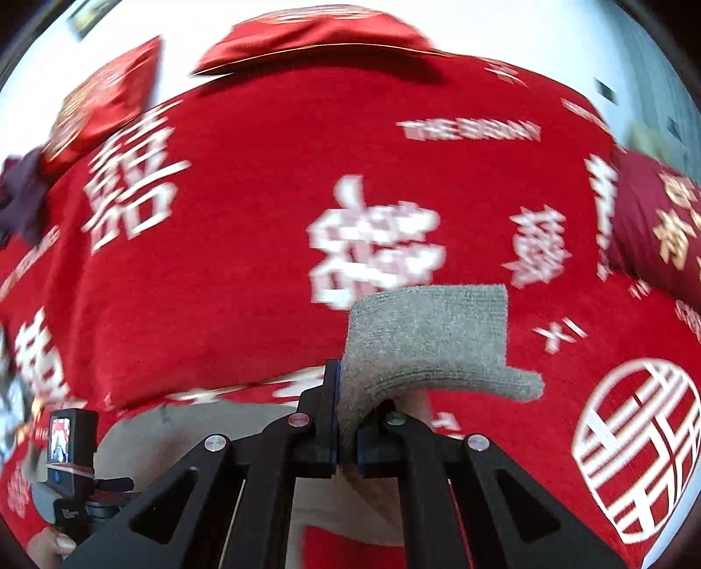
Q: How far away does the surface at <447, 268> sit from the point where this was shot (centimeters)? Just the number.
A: 40.8
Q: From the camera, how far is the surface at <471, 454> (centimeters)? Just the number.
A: 6.4
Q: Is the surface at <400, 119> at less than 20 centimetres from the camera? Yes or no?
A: No
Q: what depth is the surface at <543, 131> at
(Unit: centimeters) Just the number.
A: 39.2
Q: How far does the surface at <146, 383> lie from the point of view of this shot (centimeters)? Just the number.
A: 37.2
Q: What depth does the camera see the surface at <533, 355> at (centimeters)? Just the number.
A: 36.8
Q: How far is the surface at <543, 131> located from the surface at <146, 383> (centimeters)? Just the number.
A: 95.9
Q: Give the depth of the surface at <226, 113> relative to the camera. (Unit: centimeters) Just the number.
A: 33.3
